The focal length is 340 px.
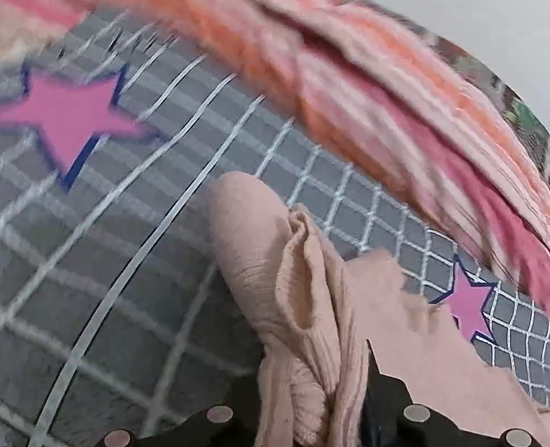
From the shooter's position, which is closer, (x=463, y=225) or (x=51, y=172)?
(x=51, y=172)

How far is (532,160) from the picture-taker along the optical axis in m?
0.433

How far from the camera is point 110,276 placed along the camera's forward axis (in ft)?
0.542

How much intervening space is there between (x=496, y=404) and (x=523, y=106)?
515 mm

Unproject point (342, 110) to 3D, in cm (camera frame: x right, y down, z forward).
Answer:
(7.6, -13.4, 38.1)

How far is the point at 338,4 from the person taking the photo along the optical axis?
40.8cm

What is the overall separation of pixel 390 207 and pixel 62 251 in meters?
0.331

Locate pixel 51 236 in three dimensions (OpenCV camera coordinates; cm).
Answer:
(-12.5, 0.3, 16.1)

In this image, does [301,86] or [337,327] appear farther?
[301,86]

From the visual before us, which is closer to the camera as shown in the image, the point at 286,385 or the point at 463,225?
the point at 286,385

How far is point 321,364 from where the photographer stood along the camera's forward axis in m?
0.085

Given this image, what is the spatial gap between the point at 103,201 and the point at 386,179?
0.319m

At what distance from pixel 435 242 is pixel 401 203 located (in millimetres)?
63

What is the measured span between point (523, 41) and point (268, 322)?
699mm

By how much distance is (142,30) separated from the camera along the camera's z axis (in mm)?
336

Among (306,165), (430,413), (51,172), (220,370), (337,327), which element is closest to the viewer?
(430,413)

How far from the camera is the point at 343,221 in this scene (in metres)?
0.344

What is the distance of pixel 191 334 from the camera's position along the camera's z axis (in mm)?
169

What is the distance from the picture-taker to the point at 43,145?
203 millimetres

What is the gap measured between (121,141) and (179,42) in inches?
6.97

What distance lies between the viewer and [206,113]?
333 millimetres

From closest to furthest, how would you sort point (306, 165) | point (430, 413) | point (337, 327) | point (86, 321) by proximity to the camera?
point (430, 413)
point (337, 327)
point (86, 321)
point (306, 165)

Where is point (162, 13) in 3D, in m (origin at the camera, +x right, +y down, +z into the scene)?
(-0.155, -0.280, 0.372)
